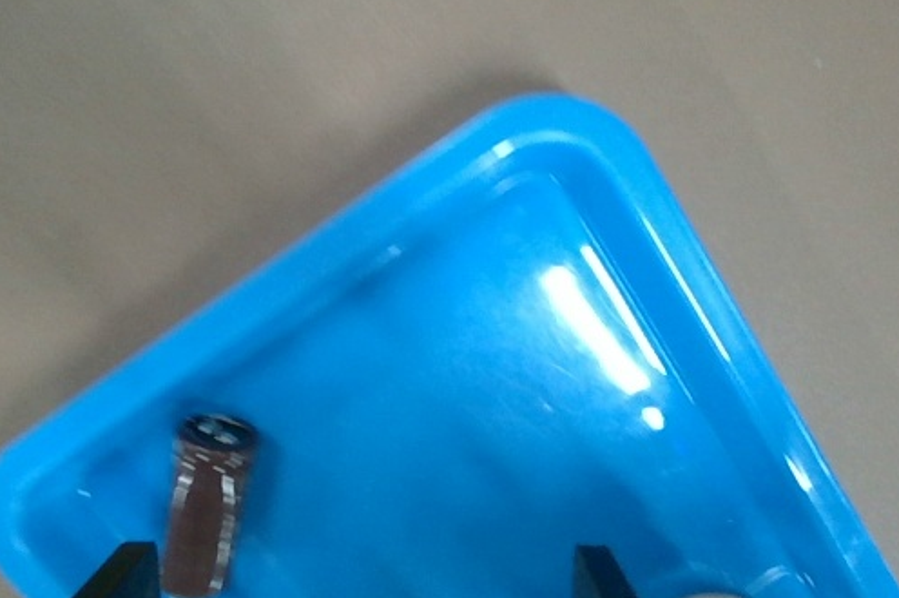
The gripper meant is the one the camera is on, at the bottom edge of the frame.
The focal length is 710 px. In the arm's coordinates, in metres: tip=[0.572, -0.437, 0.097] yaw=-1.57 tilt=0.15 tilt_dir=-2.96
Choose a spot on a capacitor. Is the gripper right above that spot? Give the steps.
Capacitor: pixel (209, 501)
Going straight down, the gripper lands at: (374, 421)
Gap right in the picture ≈ -0.058 m
Gap up in the picture ≈ -0.018 m
Picture right, in the arm's axes = (cos(yaw), sin(yaw)) = (cos(-1.57), sin(-1.57)) = (0.001, -1.000)
Picture up, in the arm's axes = (-sin(yaw), cos(yaw)) = (1.000, 0.001)
Move = gap right × picture right + gap up × picture up = -0.058 × (0.001, -1.000) + (-0.018) × (1.000, 0.001) = (-0.018, 0.058) m
Goal = tip + move = (0.572, -0.437) + (-0.018, 0.058) = (0.554, -0.379) m
Distance to move = √((-0.018)² + 0.058²) = 0.061 m
Lined up (within 0.02 m)? 0.061 ≥ 0.02, so no
